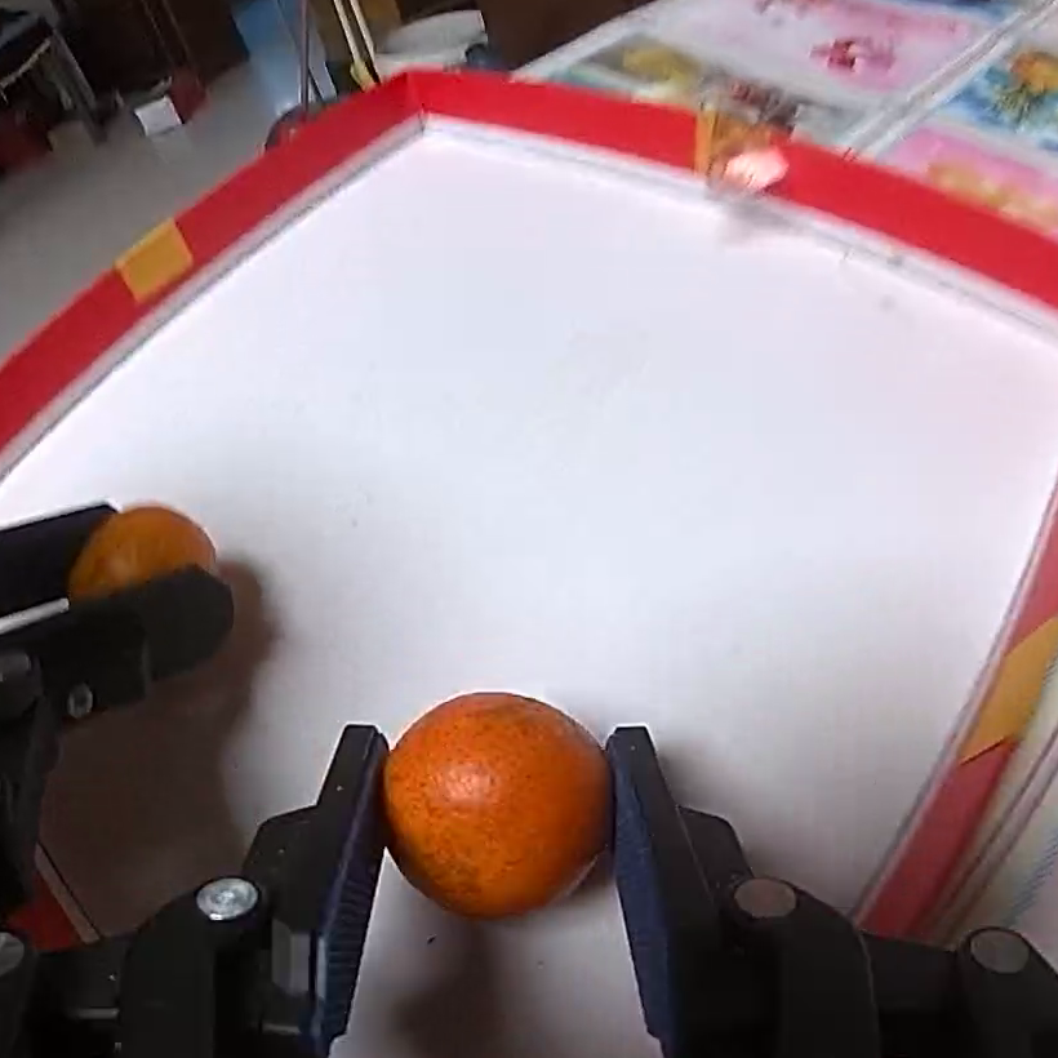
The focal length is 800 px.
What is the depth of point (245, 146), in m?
2.294
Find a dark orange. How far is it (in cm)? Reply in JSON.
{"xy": [493, 790], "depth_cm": 9.9}
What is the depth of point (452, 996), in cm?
11.6
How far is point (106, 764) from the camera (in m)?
0.155
